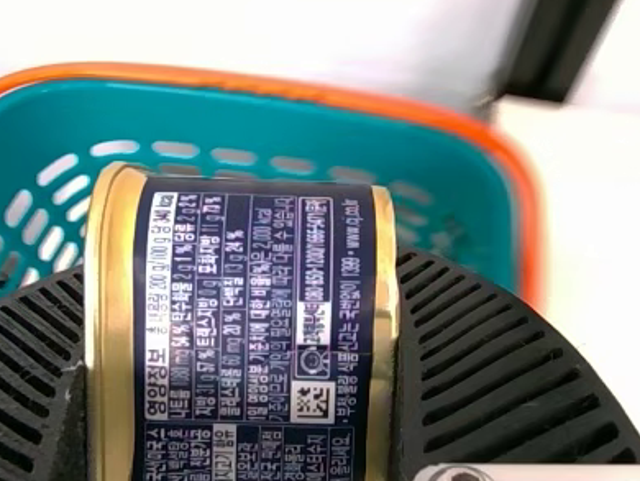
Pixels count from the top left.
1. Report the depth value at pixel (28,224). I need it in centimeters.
34
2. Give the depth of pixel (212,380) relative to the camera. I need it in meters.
0.10
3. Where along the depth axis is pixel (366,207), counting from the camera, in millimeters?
107
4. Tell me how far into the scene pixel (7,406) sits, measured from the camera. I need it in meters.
0.09
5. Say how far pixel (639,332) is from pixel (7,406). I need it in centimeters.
31
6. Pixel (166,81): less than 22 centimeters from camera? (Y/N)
N
